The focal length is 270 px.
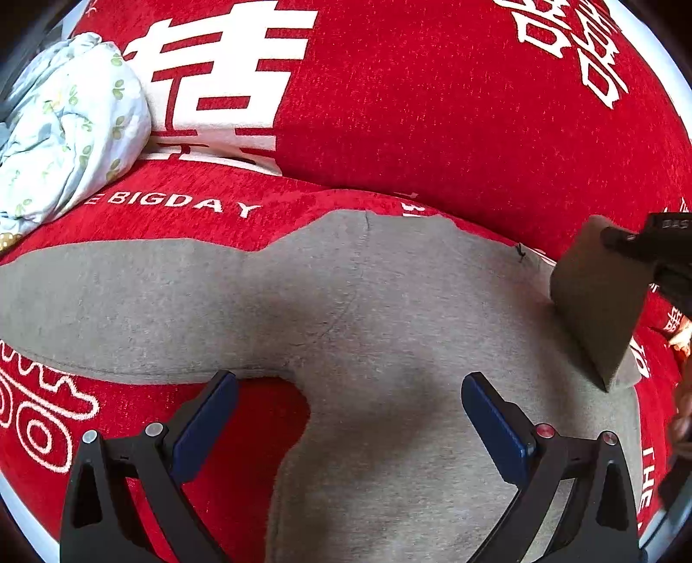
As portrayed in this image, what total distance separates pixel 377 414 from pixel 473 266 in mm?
188

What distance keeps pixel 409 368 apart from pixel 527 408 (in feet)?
0.327

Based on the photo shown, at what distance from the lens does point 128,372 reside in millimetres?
118

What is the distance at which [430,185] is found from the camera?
1.012 feet

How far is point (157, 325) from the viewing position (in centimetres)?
14.3

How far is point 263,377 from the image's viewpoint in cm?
14.5

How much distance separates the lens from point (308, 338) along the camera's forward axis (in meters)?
0.160

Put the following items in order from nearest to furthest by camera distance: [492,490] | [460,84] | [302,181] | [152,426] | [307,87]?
[152,426]
[492,490]
[460,84]
[307,87]
[302,181]

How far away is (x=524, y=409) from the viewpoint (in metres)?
0.148

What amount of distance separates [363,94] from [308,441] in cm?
32.9

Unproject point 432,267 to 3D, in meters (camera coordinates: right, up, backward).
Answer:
(0.075, 0.025, -0.231)

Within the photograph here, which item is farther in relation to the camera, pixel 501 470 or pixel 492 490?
pixel 492 490

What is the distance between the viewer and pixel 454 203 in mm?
322

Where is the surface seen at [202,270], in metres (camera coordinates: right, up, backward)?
(-0.114, 0.020, -0.185)

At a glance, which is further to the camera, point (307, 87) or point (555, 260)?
point (555, 260)

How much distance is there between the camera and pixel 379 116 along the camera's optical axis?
0.254 meters

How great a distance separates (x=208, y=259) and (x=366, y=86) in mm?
253
